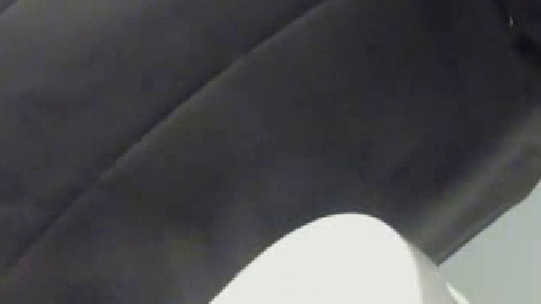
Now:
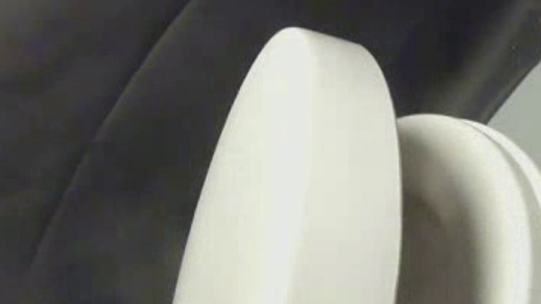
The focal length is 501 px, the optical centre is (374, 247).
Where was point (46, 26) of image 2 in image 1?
[88, 57]
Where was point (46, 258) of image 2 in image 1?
[20, 273]
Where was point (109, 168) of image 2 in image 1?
[104, 208]
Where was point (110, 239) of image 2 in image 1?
[86, 272]
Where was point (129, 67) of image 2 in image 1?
[151, 120]
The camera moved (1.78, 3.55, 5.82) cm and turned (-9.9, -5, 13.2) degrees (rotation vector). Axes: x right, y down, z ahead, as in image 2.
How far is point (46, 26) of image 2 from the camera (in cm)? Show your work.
In image 1: (88, 57)
Lens distortion: too large to triangulate
Depth by eye ≈ 54.7 cm
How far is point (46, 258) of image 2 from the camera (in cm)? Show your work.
In image 1: (20, 273)
Lens distortion: too large to triangulate
Depth by eye ≈ 73.3 cm
